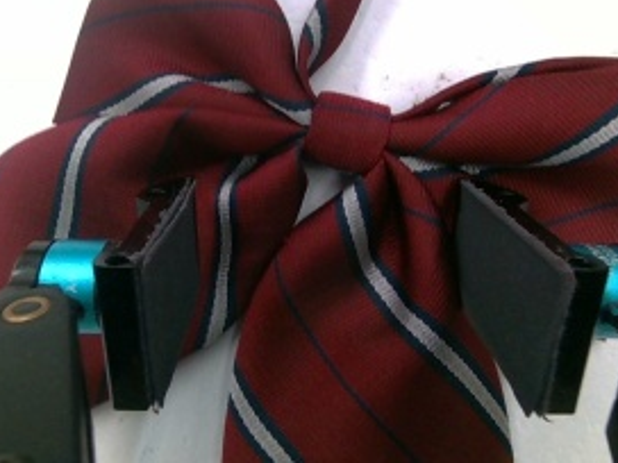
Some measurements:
Judging from the image, how far is the necktie at column 366, row 384 from the knot at column 348, row 132 (cm)? No need to be exact. Leave out the unit.
Answer: 5
